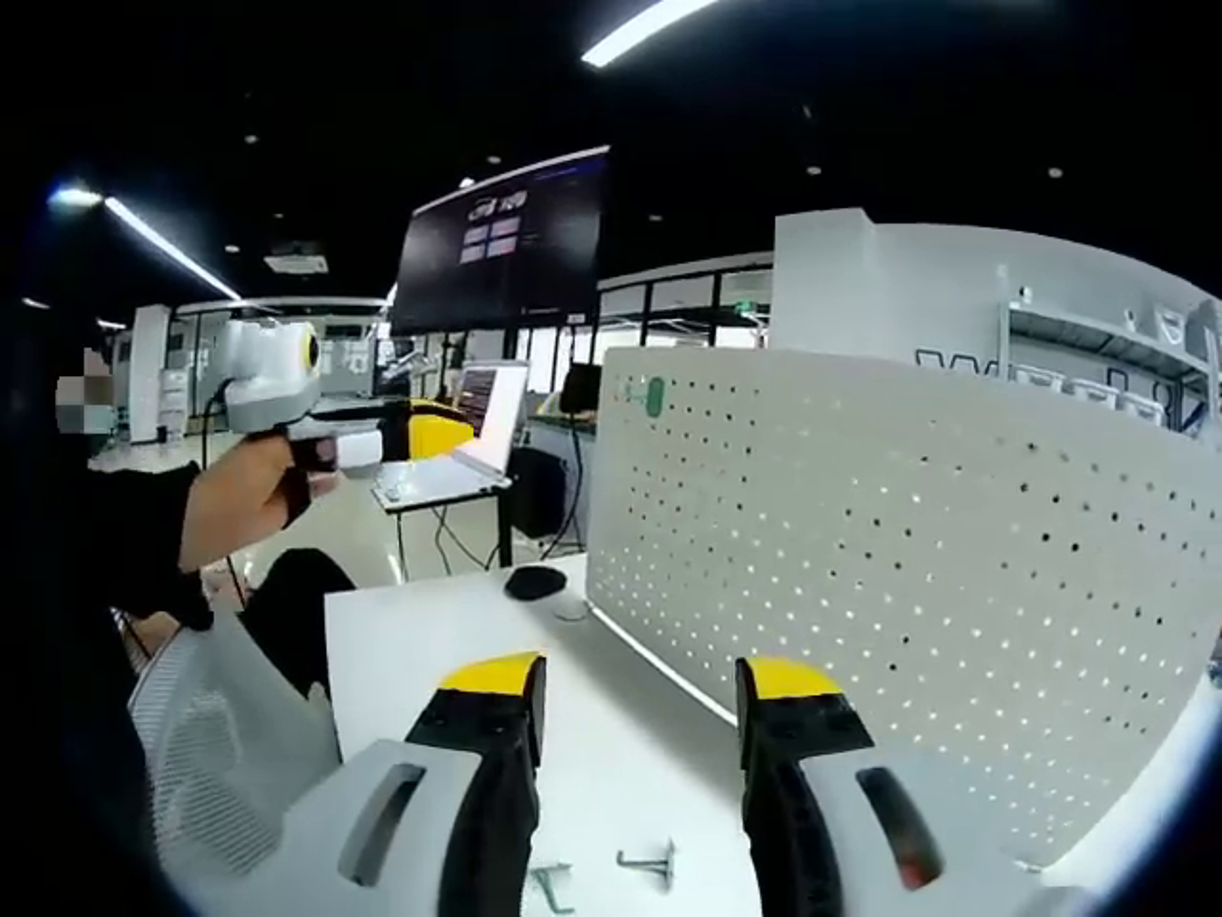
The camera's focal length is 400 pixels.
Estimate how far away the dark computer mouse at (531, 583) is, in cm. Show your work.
Real size: about 9.5 cm
Endpoints: (506, 583), (566, 583)
Size in the image = 566 - 506 = 60 px
Distance = focal length * real size / size in the image = 400 * 9.5 / 60 = 63.3 cm
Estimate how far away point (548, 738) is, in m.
0.32
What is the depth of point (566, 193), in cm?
60.0
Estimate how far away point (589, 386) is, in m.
2.93
